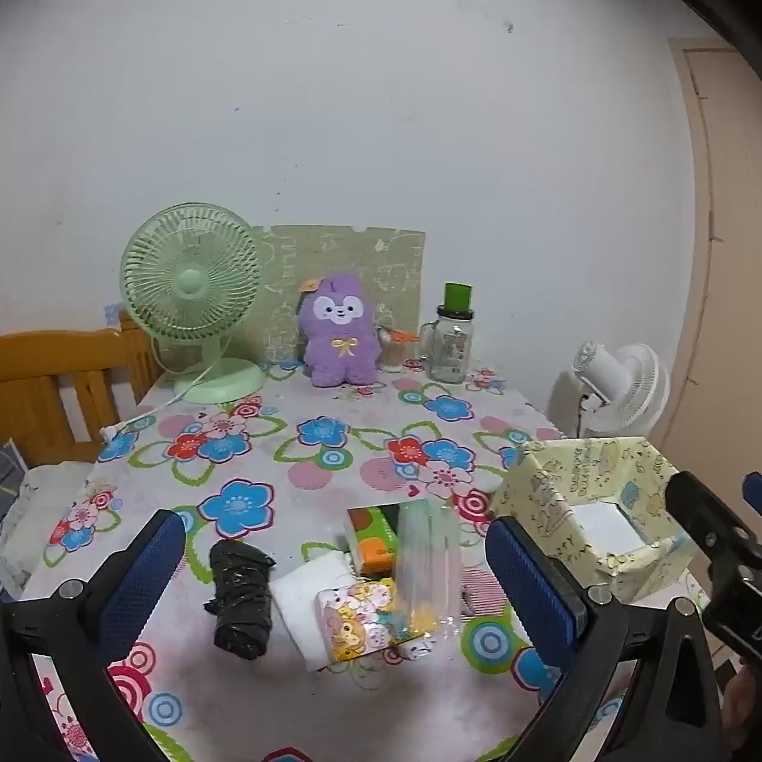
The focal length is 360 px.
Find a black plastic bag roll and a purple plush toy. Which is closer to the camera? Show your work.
Black plastic bag roll: pixel (240, 567), depth ≈ 26.4 cm
Purple plush toy: pixel (334, 318), depth ≈ 62.5 cm
Depths: 26.4 < 62.5
Answer: black plastic bag roll
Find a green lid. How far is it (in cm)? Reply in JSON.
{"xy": [455, 292], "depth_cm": 60.1}
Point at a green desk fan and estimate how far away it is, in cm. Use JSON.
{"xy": [191, 274], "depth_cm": 43.6}
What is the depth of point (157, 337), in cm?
49.5
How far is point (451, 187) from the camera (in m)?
0.619
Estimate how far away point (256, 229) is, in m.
0.626
